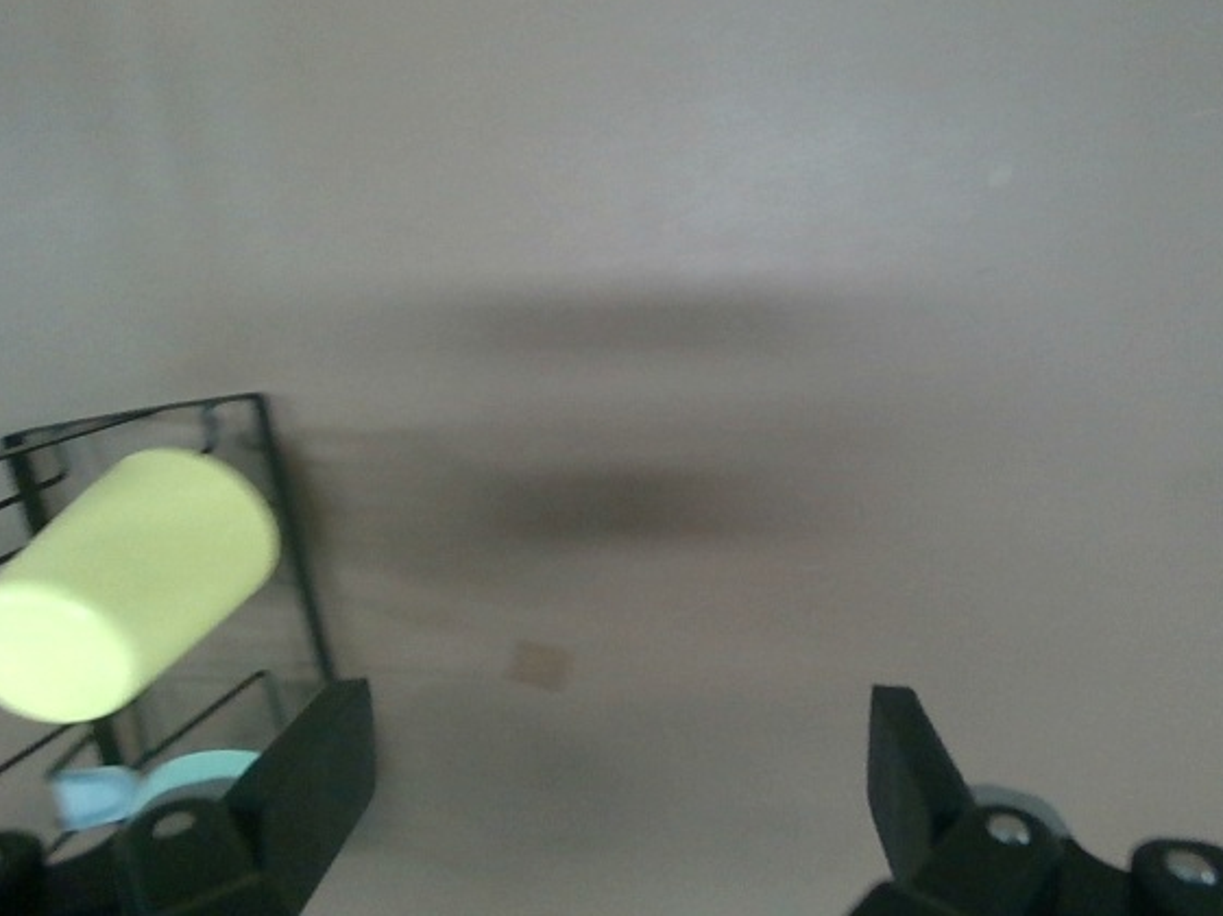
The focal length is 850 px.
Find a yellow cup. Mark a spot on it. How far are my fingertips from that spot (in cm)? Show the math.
Where the fingertips would meet: at (630, 703), depth ≈ 16.4 cm
Yellow cup: at (116, 585), depth ≈ 26.9 cm
Forward = object depth - fingertip depth = 26.9 - 16.4 = 10.5 cm
Right of the fingertips ≈ -17.3 cm
Down from the fingertips ≈ 0.1 cm
Distance = sqrt(forward^2 + right^2 + down^2) = sqrt(10.5^2 + (-17.3)^2 + 0.1^2) = 20.2 cm
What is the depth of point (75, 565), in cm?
26.6
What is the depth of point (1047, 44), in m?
0.372
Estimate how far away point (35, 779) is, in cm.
45.1
